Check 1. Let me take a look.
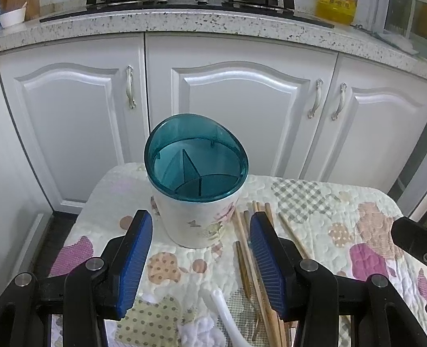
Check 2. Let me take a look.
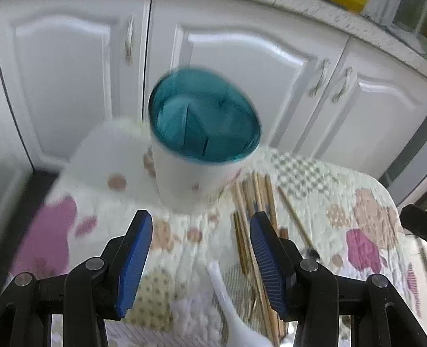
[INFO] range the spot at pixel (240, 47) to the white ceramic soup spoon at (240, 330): 51.0 centimetres.
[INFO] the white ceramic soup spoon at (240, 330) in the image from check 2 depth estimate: 22.7 centimetres.
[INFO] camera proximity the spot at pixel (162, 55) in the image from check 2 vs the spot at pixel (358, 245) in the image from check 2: The spot at pixel (358, 245) in the image from check 2.
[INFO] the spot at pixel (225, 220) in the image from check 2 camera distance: 32.0 centimetres.
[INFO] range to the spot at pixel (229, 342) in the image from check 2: 21.8 centimetres.
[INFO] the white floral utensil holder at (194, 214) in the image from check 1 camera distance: 26.7 centimetres.
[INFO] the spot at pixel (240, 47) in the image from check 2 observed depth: 48.6 centimetres.
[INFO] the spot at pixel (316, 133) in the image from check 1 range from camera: 64.0 centimetres.
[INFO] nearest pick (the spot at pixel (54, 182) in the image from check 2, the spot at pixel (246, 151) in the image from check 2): The spot at pixel (246, 151) in the image from check 2.
